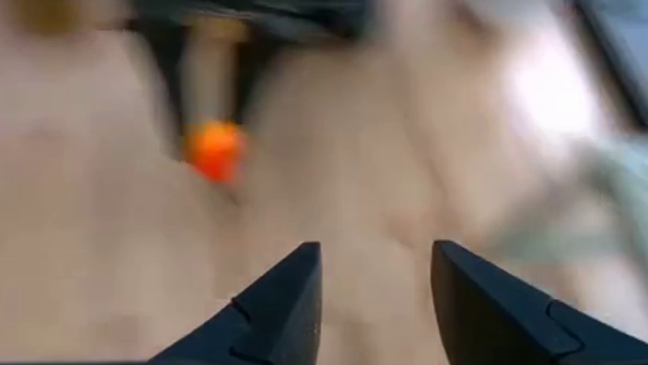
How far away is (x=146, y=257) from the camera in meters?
0.29

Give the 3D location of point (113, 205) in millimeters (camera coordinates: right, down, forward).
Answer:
(-132, 14, 302)

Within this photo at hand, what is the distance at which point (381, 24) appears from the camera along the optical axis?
0.43 metres

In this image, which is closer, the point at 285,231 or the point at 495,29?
the point at 285,231

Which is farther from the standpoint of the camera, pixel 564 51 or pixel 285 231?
pixel 564 51

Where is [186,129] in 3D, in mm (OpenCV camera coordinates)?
(-72, -28, 253)

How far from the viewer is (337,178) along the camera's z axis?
0.35 metres

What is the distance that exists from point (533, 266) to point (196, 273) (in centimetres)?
24.5

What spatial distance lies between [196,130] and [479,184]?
229 mm

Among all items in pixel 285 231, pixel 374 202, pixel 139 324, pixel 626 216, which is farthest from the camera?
pixel 374 202

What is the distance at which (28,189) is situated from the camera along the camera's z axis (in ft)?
0.97

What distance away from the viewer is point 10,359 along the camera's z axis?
0.25 meters

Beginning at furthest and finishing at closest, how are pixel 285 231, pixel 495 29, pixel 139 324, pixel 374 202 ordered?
pixel 495 29 → pixel 374 202 → pixel 285 231 → pixel 139 324

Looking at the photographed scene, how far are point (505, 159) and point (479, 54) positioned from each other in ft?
0.37

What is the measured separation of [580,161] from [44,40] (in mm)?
440

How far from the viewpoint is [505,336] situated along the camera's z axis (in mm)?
68

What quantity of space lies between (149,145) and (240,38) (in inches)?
4.48

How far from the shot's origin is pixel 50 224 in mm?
289

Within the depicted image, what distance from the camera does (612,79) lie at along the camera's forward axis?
1.560ft

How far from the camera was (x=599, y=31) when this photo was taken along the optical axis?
1.613 ft

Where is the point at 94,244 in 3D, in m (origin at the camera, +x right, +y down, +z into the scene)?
(-0.137, 0.037, 0.289)

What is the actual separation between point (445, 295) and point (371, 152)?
27.6cm

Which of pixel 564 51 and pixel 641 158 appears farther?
pixel 564 51
